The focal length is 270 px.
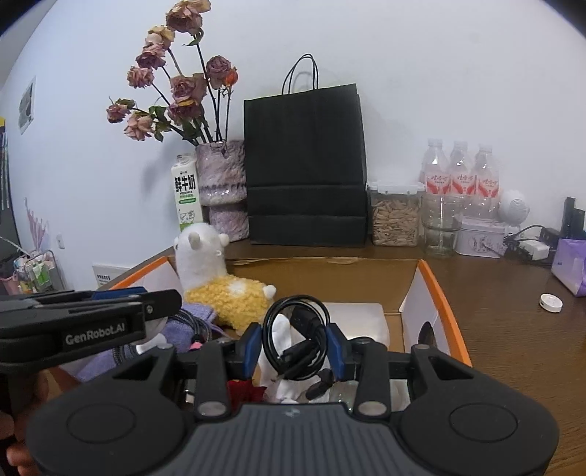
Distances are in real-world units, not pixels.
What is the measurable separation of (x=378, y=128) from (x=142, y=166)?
74.7 cm

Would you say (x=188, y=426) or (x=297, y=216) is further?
(x=297, y=216)

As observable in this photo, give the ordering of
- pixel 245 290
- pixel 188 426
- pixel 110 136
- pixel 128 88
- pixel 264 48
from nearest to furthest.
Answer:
pixel 188 426
pixel 245 290
pixel 264 48
pixel 128 88
pixel 110 136

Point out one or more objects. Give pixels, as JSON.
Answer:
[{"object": "coiled black cable", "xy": [297, 330]}]

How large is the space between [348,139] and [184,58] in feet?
1.926

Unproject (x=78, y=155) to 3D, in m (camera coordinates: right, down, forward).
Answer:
(-0.984, -0.500, 0.879)

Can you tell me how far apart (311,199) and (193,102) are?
0.320 metres

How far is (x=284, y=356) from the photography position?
13.5 centimetres

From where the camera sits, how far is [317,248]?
55.5 centimetres

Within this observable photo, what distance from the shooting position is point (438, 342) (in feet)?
0.571

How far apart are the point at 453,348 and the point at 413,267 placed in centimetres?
14.3

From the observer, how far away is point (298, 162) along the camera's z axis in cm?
52.5

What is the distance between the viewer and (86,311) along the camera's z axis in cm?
9.1

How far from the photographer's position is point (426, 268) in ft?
0.811

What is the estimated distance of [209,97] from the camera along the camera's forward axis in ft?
1.671

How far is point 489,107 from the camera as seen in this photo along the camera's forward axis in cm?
42.6

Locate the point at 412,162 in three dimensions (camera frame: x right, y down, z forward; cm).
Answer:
(26.9, -23.2, 54.7)

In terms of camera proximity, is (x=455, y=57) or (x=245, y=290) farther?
(x=455, y=57)
